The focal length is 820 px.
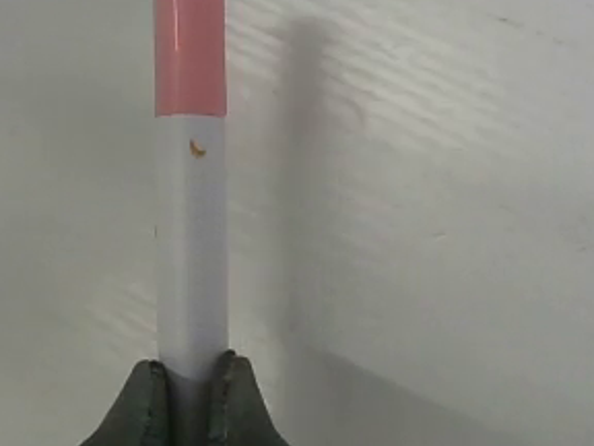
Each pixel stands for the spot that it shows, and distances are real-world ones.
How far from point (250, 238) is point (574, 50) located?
7.5cm

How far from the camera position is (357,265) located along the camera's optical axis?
0.174 m

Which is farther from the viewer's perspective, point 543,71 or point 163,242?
point 543,71

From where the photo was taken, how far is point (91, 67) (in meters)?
0.189

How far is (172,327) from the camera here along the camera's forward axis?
0.442ft

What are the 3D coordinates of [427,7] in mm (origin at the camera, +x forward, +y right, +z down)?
(169, 26, -43)

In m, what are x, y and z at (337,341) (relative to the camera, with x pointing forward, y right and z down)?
(0.175, 0.008, 0.025)

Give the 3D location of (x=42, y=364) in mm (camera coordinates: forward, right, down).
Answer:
(194, -63, 35)

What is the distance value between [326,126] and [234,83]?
2.3cm

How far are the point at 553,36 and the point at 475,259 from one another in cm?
4.5

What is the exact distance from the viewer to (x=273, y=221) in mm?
178

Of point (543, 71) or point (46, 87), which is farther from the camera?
point (46, 87)

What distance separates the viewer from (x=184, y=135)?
13.6 cm

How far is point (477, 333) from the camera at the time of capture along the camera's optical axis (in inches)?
6.61

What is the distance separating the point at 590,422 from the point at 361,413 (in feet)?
0.148

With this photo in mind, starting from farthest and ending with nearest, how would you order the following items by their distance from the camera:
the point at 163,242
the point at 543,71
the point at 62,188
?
the point at 62,188, the point at 543,71, the point at 163,242

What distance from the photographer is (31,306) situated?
0.195 metres

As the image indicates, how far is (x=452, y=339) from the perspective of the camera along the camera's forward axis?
16.9 centimetres

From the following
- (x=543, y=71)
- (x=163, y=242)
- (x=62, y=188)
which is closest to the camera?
(x=163, y=242)

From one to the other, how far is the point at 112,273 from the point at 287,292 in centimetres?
4.3

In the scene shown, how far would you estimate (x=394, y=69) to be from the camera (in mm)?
171

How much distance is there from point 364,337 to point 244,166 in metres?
0.045
